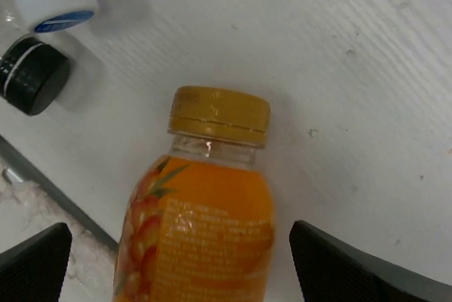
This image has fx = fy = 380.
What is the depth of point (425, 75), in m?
0.149
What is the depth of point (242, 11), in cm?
15.8
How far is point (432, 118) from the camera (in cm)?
15.4
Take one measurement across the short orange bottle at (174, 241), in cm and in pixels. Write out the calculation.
Physical size ≈ 5.8 cm
Edge pixels: (123, 231), (270, 260)
Apparent size = √((270 - 123)² + (260 - 231)²) = 150 px
